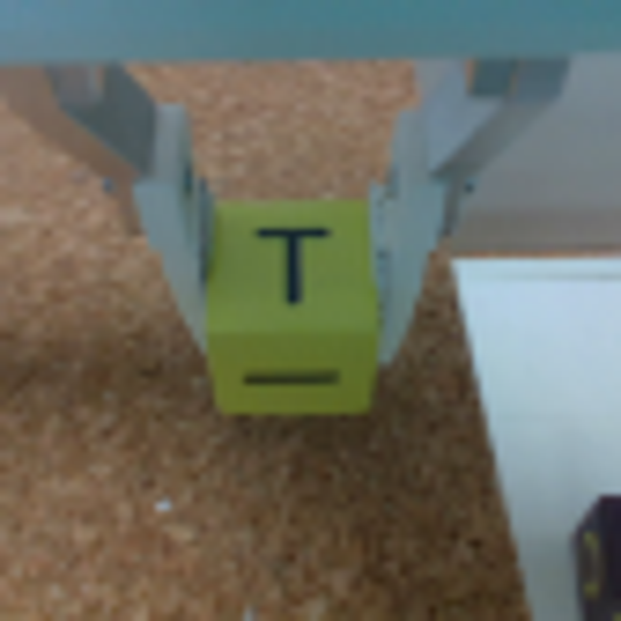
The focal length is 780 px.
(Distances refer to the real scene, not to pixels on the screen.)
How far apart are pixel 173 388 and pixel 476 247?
336 millimetres

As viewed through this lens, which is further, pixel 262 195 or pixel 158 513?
pixel 262 195

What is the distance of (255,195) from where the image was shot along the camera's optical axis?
0.243 meters

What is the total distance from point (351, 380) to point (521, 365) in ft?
0.546

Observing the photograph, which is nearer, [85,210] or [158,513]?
[158,513]

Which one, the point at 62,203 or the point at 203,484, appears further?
the point at 62,203

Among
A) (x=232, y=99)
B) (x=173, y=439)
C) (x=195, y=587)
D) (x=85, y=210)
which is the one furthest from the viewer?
(x=232, y=99)

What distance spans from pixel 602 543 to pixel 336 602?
0.124 m

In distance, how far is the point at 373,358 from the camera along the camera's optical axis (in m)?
0.181

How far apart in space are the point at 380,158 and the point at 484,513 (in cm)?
12.3

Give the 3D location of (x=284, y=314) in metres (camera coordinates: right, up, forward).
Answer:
(-0.007, -0.001, 0.170)

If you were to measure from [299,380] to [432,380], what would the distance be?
3.6cm

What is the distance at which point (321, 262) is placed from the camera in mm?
176

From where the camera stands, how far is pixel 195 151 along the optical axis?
255mm

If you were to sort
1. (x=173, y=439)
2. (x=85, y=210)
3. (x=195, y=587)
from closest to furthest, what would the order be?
(x=195, y=587), (x=173, y=439), (x=85, y=210)

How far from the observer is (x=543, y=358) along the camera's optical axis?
338mm

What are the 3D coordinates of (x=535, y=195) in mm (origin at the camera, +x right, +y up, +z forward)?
(139, 74, 498)

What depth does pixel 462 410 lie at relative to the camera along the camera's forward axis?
19.6 cm

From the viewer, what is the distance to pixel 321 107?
27.0 cm

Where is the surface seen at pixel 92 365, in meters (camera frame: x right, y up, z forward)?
(-0.058, -0.014, 0.202)

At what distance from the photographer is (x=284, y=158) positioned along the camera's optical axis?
253 millimetres

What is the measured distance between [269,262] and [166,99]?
0.121 metres

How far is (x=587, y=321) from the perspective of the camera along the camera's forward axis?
1.153 feet
